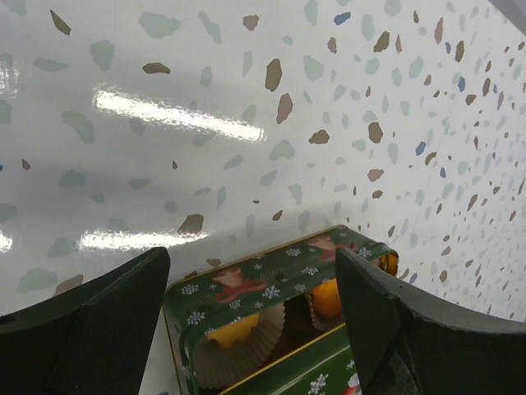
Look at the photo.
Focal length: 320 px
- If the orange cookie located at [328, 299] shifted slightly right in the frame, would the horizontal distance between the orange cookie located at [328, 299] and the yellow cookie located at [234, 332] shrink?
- No
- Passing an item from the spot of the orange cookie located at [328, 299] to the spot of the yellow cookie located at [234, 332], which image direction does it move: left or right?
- Left
